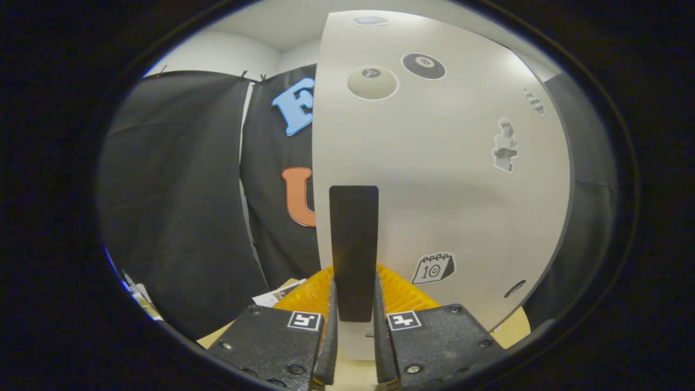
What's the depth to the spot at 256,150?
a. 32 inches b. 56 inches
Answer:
a. 32 inches
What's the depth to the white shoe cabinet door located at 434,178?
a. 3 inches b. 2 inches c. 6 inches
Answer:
c. 6 inches
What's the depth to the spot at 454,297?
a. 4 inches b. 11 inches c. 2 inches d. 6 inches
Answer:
d. 6 inches
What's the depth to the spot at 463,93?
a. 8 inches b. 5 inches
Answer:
b. 5 inches
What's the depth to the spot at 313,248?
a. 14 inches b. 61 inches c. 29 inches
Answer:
c. 29 inches
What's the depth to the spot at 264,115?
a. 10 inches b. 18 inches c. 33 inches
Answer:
c. 33 inches
